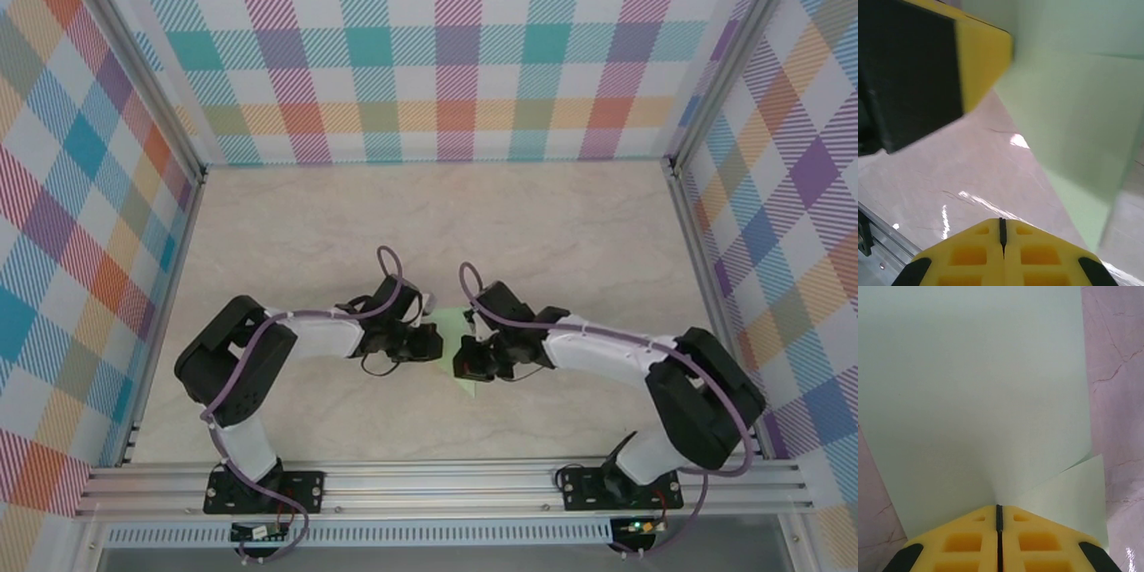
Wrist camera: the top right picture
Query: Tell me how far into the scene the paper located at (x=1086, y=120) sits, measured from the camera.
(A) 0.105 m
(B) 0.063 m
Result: A
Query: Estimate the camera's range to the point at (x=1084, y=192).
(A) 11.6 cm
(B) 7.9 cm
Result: A
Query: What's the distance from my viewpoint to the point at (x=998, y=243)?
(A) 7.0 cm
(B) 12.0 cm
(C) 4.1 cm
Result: A
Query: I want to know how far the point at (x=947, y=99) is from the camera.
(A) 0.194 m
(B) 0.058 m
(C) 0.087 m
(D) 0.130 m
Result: C
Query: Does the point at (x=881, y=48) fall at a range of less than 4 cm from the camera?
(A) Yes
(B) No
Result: B
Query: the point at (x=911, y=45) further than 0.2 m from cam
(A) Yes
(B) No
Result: B
